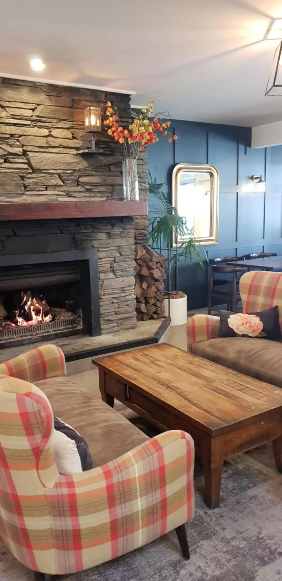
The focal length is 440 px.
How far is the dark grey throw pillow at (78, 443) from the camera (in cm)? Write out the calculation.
Opposite edges: (54, 416), (90, 469)
Real size: about 21.3 cm
Size in the image = sqrt((90 - 54)^2 + (469 - 416)^2) = 64 px
Depth = focal length * real size / size in the image = 440 * 21.3 / 64 = 146.4 cm
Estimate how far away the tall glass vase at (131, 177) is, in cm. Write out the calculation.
Opposite edges: (129, 158), (131, 200)
Real size: about 38.2 cm
Size in the image = sqrt((131 - 129)^2 + (200 - 158)^2) = 42 px
Depth = focal length * real size / size in the image = 440 * 38.2 / 42 = 400.2 cm
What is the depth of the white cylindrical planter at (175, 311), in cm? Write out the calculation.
Opposite edges: (180, 291), (180, 325)
Real size: about 38.9 cm
Size in the image = 325 - 291 = 34 px
Depth = focal length * real size / size in the image = 440 * 38.9 / 34 = 503.4 cm
